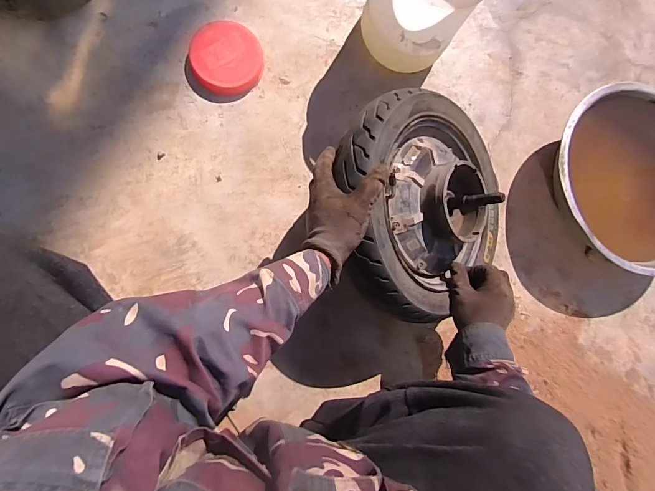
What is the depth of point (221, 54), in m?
0.687
